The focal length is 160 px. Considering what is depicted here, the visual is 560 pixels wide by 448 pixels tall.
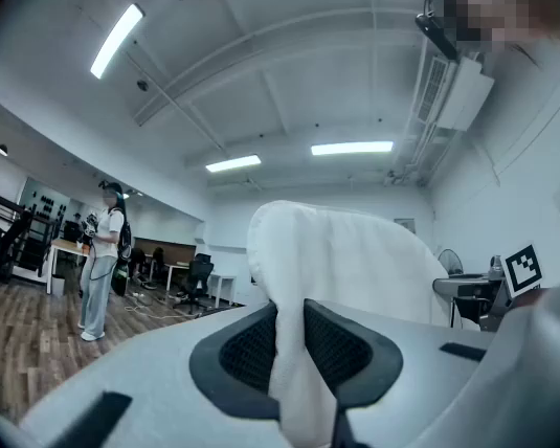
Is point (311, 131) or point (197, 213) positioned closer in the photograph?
point (311, 131)

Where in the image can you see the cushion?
[304, 374]

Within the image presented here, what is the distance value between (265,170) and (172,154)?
2322 mm

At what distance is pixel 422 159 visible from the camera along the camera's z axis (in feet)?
6.998

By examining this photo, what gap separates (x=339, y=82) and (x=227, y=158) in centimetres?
235.8

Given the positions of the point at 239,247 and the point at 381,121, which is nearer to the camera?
the point at 381,121

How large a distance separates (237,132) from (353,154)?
7.514ft

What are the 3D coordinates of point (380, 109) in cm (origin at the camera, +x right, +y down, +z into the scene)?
(148.7, -173.1, 180.9)

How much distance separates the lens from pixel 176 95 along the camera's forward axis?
6.085 ft

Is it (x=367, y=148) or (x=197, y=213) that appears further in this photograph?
(x=197, y=213)

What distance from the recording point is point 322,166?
319.3 cm

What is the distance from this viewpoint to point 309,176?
10.682ft

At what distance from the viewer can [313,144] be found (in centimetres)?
210.6

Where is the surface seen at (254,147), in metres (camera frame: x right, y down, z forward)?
(-0.487, -1.470, 2.840)

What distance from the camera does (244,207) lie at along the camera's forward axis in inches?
162.76

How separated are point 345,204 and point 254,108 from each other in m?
2.539

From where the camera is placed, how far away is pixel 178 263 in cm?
425.8

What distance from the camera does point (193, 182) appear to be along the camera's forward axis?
3.913 metres
